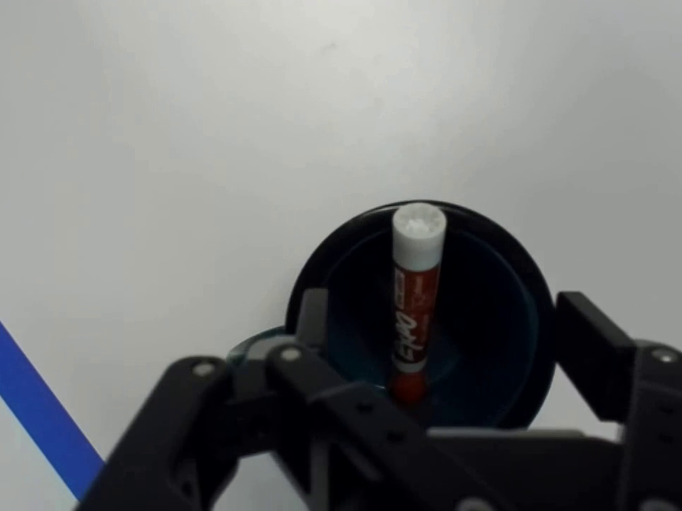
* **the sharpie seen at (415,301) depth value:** 20.0 cm.
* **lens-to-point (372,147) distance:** 28.4 cm.
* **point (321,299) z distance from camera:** 15.1 cm.
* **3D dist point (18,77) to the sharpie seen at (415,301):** 24.8 cm.
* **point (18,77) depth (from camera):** 28.4 cm.
